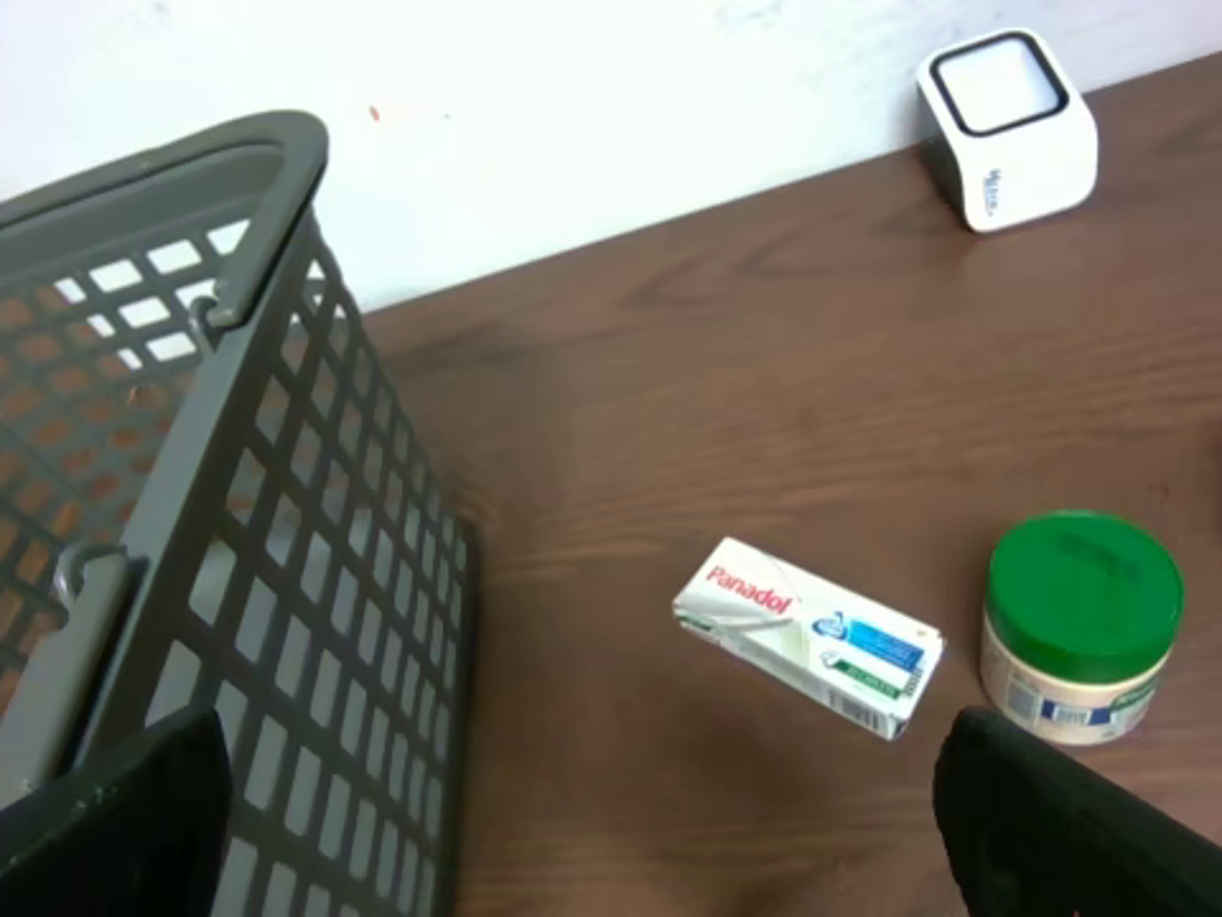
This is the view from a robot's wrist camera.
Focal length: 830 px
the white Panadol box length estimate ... 12.1cm
